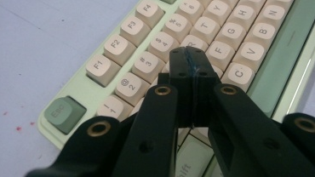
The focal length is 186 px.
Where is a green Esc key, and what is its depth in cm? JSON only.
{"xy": [63, 113], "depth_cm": 11.4}
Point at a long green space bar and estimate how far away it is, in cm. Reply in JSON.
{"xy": [288, 45], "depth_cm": 12.2}
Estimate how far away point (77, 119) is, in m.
0.119
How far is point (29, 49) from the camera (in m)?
0.196
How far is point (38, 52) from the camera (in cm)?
19.2
